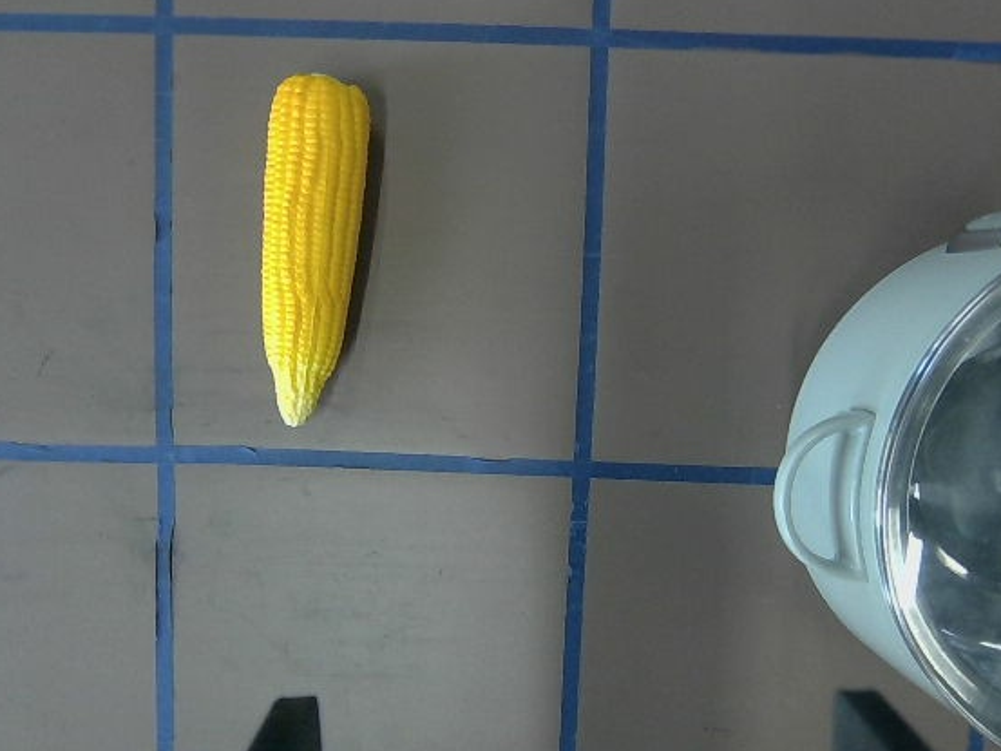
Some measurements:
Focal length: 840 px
Along its longest axis, the corn measures 18.3 centimeters.
In reality, the corn is 5.1 centimeters wide.
From the viewpoint of this photo, the corn is 42.7 centimeters away.
